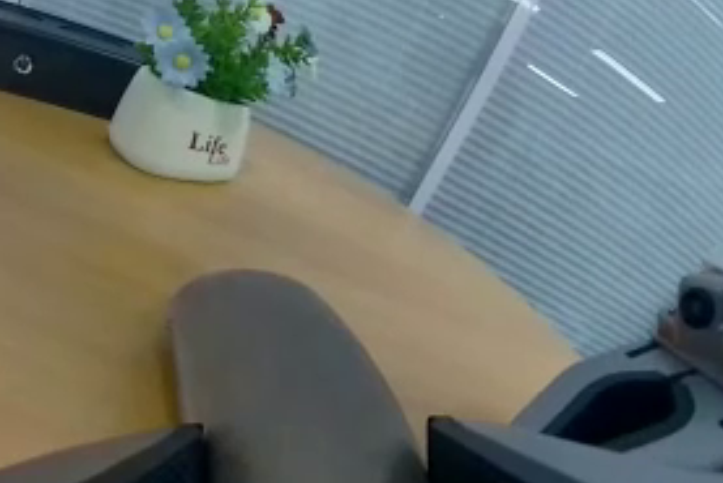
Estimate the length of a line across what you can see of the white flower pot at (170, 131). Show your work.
Actual size ≈ 12.0 cm
Edges: (118, 109), (242, 156)
Size in the image = √((242 - 118)² + (156 - 109)²) = 133 px
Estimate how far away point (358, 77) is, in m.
0.761
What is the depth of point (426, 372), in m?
0.255
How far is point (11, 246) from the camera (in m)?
0.176
